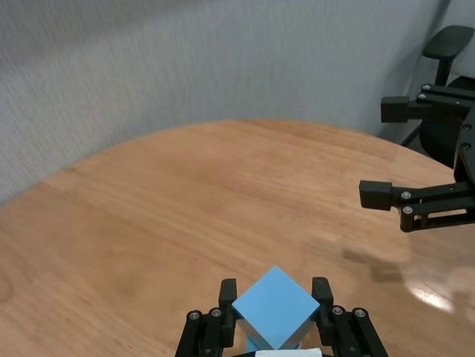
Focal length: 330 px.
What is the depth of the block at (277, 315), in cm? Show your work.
Physical size ≈ 3.4 cm
Opposite edges: (250, 288), (301, 339)
Size in pixels = √((301 - 250)² + (339 - 288)²) = 72 px
Depth = focal length × physical size / size in pixels = 330 × 3.4 / 72 = 15.6 cm
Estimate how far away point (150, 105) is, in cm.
43.8
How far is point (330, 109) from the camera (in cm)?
82.2
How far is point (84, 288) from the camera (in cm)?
27.8
